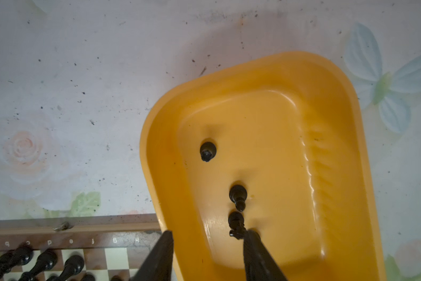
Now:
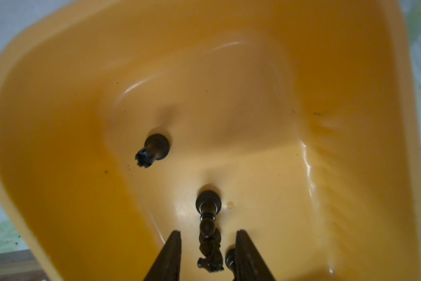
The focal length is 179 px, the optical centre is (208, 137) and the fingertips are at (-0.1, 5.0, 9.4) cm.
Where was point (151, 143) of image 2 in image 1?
[208, 147]
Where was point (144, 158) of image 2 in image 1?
[205, 156]
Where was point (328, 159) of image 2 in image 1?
[323, 171]
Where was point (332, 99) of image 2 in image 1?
[325, 131]
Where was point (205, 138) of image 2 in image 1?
[240, 148]
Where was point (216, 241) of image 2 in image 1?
[241, 221]
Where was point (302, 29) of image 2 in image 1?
[309, 90]
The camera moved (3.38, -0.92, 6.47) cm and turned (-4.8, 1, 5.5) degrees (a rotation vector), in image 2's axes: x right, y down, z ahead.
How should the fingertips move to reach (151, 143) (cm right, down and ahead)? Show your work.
In image 1: (208, 147)
Lens distortion: small
Corrected for the turn = (208, 147) rotated by (4.8, -1, -5.5) degrees = (205, 132)
Shift in x = 205 − 151 = 54 px
Pixels from centre = 205 − 208 = -3 px
Depth = (focal length × move right − pixels from centre × move ahead) ÷ shift = (179 × 3.38 − (-3) × 6.47) ÷ 54 = (605.02 − (-19.41)) ÷ 54 = 624.43 ÷ 54 = 11.6 cm
Right of the camera = (x − centre x) × depth ÷ focal length = (151 − 208) × 11.6 ÷ 179 = -3.7 cm
Down from the camera = (y − centre y) × depth ÷ focal length = (143 − 137) × 11.6 ÷ 179 = 0.4 cm
From the fingertips = (right, down, depth) − fingertips = (-3.7, 0.4, 11.6) − (-0.1, 5.0, 9.4) = (-3.6, -4.6, 2.2) cm
Would the fingertips close on that exact spot? no
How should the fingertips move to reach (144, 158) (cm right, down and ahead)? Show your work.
In image 1: (205, 156)
Lens distortion: small
Corrected for the turn = (205, 156) rotated by (4.8, -1, -5.5) degrees = (203, 141)
Shift in x = 203 − 144 = 59 px
Pixels from centre = 203 − 208 = -5 px
Depth = (focal length × move right − pixels from centre × move ahead) ÷ shift = (179 × 3.38 − (-5) × 6.47) ÷ 59 = (605.02 − (-32.35)) ÷ 59 = 637.37 ÷ 59 = 10.8 cm
Right of the camera = (x − centre x) × depth ÷ focal length = (144 − 208) × 10.8 ÷ 179 = -3.9 cm
Down from the camera = (y − centre y) × depth ÷ focal length = (158 − 137) × 10.8 ÷ 179 = 1.3 cm
From the fingertips = (right, down, depth) − fingertips = (-3.9, 1.3, 10.8) − (-0.1, 5.0, 9.4) = (-3.8, -3.7, 1.4) cm
Would the fingertips close on that exact spot? no
